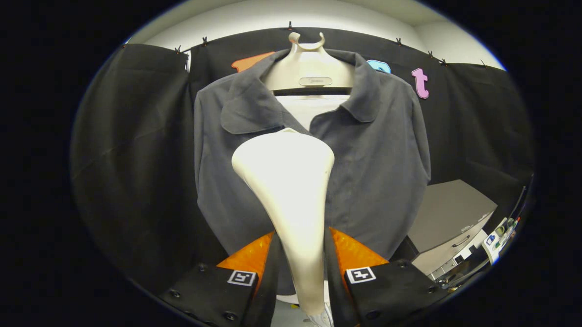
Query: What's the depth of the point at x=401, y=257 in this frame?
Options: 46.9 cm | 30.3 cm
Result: 30.3 cm
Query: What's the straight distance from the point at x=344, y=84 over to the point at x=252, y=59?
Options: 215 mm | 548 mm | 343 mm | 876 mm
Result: 876 mm
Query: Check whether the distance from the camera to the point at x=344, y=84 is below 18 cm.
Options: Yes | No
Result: No
